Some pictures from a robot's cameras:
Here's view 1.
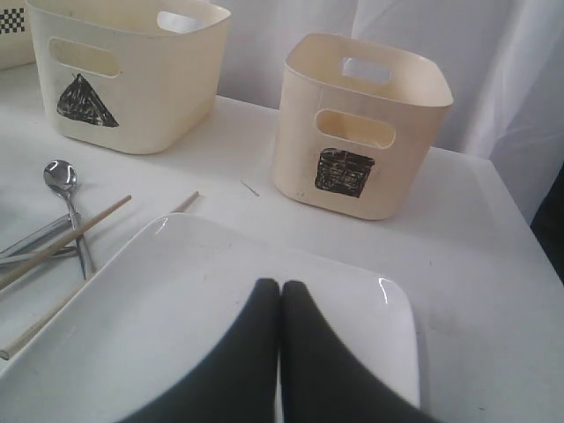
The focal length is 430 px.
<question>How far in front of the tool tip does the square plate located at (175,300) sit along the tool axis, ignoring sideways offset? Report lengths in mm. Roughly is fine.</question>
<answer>186</answer>
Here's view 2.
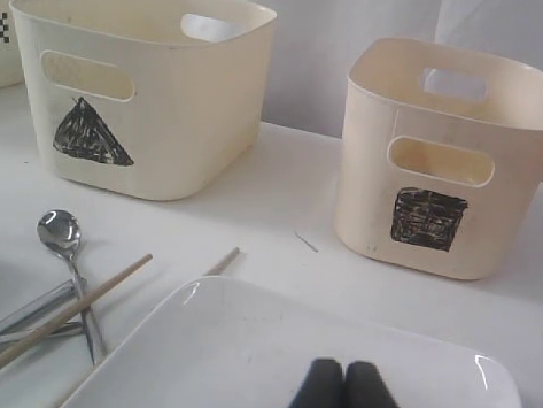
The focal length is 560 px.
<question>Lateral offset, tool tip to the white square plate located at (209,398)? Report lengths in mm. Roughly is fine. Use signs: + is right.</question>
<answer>-76</answer>
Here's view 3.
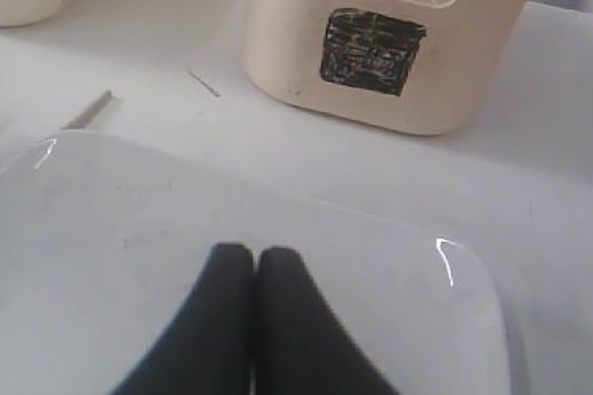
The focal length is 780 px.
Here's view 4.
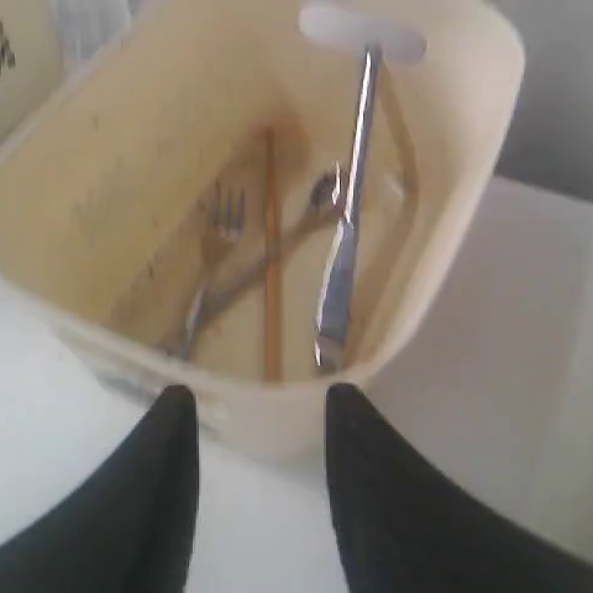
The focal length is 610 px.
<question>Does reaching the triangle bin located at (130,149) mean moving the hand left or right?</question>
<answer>left</answer>
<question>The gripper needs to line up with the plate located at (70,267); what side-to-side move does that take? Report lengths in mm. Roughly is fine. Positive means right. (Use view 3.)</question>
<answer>-79</answer>
